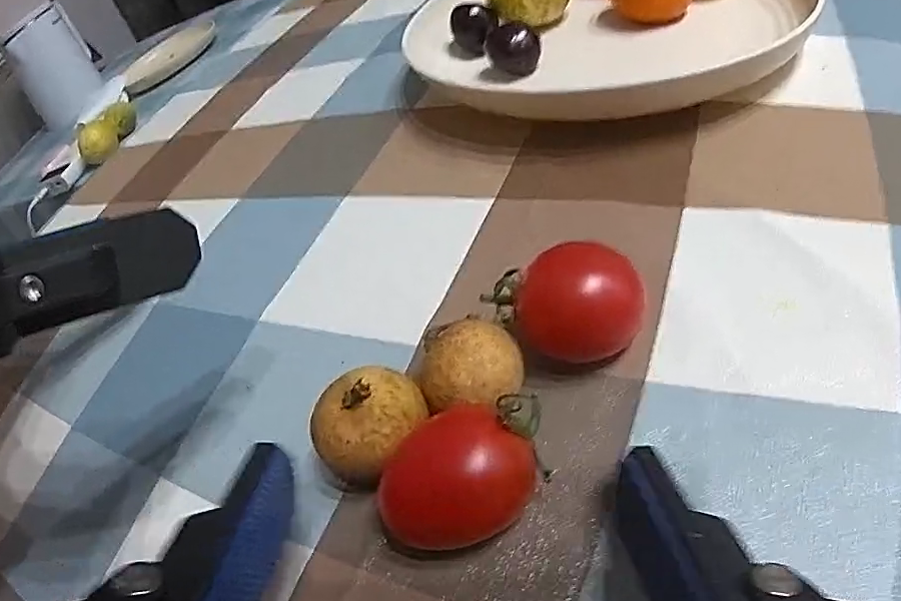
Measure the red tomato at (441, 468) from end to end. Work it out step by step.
True size ≈ 2.8 cm
Edges: (408, 435), (502, 530)
Apparent size = √((502 - 408)² + (530 - 435)²) = 134 px
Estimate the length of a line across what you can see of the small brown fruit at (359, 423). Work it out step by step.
True size ≈ 2.7 cm
Edges: (327, 465), (400, 373)
Apparent size = √((400 - 327)² + (465 - 373)²) = 117 px
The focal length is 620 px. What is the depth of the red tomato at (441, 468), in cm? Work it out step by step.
Depth = focal length × true size / apparent size = 620 × 2.8 / 134 = 13.0 cm
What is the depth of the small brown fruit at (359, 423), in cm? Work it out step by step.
Depth = focal length × true size / apparent size = 620 × 2.7 / 117 = 14.3 cm
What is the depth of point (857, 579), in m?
0.10
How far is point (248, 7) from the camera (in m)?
0.96
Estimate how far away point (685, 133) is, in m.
0.20
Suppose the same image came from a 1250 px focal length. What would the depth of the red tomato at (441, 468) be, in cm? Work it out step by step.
Depth = focal length × true size / apparent size = 1250 × 2.8 / 134 = 26.1 cm
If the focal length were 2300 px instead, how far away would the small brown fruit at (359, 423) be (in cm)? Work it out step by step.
Depth = focal length × true size / apparent size = 2300 × 2.7 / 117 = 53.1 cm
